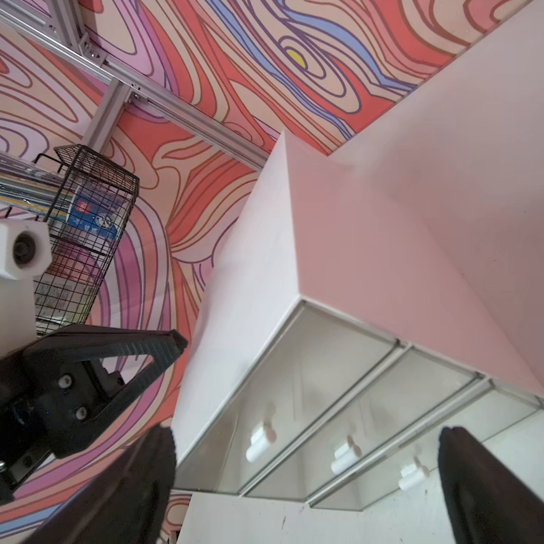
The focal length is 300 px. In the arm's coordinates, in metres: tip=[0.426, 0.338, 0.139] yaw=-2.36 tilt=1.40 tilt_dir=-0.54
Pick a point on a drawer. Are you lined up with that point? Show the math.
Drawer: at (421, 380)
Spot straight below the gripper: (532, 503)
Gap right in the image ≈ 0.011 m, after correcting for the viewing angle (in raw pixels, the point is left of the landing spot)
Gap up in the image ≈ 0.030 m
Image right, in the arm's axes = (cos(yaw), sin(yaw)) = (cos(-2.36), sin(-2.36)) = (-0.710, -0.704)
Image up, in the arm's axes = (-sin(yaw), cos(yaw)) = (0.704, -0.710)
Move = gap right * image right + gap up * image up = 0.011 * (-0.710, -0.704) + 0.030 * (0.704, -0.710) = (0.013, -0.029) m
Target = tip + move = (0.426, 0.338) + (0.013, -0.029) = (0.439, 0.309) m
Length of the move = sqrt(0.013^2 + (-0.029)^2) = 0.032 m
Lined up (within 0.02 m)? 0.032 >= 0.02, so no
